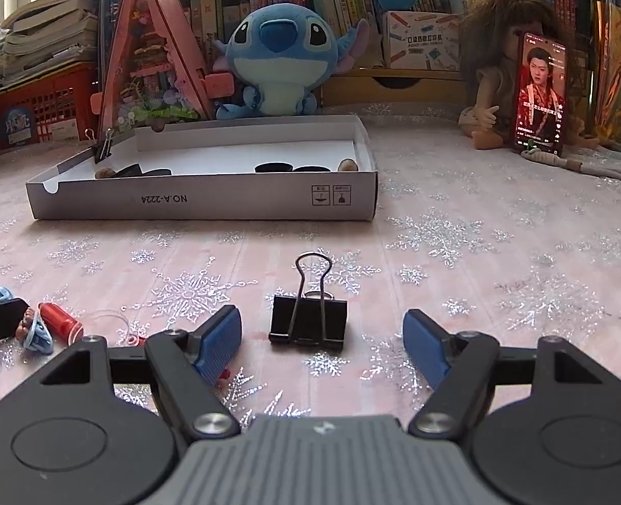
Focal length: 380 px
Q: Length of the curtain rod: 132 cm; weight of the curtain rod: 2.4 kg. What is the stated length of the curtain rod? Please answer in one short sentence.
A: The stated length of the curtain rod is 132 cm.
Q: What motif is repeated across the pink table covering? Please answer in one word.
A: Snowflakes
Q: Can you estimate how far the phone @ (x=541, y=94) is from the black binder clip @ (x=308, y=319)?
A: Approximately 0.442 m
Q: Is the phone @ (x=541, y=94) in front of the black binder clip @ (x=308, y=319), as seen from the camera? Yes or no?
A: No
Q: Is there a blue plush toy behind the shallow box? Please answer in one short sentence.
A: Yes, a blue plush toy is sitting behind the shallow box.
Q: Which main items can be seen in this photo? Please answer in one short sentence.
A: The photo shows a binder clip, a shallow box, a blue plush toy, a phone, books and a robotic gripper on a covered table.
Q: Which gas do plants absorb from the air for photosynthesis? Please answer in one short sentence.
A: Plants absorb carbon dioxide from the air for photosynthesis.
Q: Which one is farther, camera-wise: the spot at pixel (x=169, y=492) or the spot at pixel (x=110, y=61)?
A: The spot at pixel (x=110, y=61)
